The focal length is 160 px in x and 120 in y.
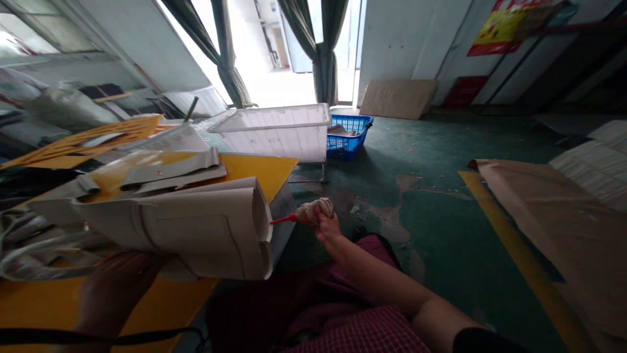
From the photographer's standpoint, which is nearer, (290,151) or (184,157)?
(184,157)

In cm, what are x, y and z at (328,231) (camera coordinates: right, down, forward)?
(2.8, 16.5, 36.4)

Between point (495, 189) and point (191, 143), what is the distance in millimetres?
2571

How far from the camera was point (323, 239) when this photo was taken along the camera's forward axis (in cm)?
36.3

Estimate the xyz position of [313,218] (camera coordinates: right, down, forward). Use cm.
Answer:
(-0.8, 13.7, 39.7)

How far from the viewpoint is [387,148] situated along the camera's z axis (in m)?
1.93

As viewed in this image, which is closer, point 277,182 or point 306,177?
point 277,182

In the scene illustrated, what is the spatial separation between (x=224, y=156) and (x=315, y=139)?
51.2 cm

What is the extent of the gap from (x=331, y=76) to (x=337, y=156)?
233.2 centimetres

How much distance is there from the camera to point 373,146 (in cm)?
199.6

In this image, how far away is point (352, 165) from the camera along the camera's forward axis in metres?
1.66

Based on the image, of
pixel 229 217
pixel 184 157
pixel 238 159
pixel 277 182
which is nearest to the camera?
pixel 229 217

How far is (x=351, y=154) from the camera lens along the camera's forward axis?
1.60m

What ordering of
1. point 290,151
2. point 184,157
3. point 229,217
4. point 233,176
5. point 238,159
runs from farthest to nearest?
point 290,151
point 184,157
point 238,159
point 233,176
point 229,217

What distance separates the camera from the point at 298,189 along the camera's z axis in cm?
138.2

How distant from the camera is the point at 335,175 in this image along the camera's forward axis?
1527mm

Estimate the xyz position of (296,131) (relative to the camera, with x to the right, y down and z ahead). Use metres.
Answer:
(-0.115, -0.358, 0.905)

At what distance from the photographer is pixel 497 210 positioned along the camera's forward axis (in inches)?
42.50

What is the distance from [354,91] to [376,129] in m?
1.54

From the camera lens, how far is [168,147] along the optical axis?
134.5 cm

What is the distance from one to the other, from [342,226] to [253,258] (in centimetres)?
88.3

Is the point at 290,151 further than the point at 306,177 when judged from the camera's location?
No

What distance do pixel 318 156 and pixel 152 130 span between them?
163.6cm
